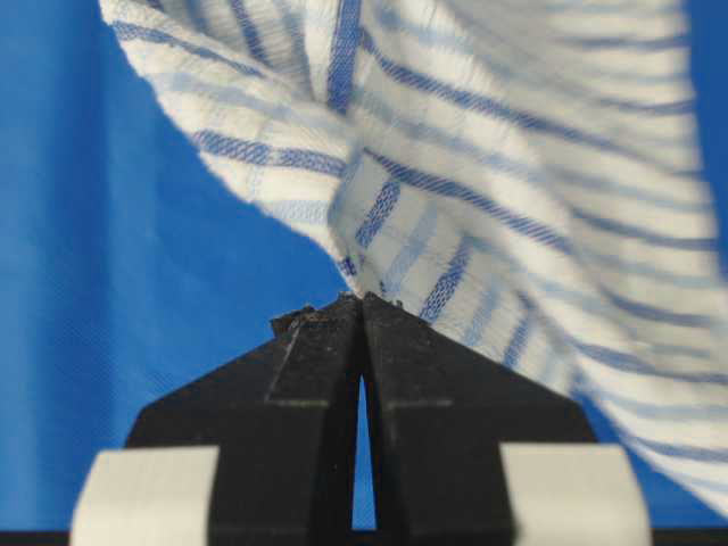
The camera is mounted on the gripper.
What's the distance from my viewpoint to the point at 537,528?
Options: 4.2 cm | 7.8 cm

7.8 cm

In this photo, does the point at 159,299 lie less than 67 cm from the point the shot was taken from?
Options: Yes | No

Yes

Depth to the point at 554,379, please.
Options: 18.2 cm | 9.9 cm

9.9 cm

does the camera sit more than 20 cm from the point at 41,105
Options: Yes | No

Yes

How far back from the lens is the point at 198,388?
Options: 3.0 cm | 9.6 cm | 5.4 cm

9.6 cm

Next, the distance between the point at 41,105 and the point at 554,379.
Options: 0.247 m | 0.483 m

0.247 m

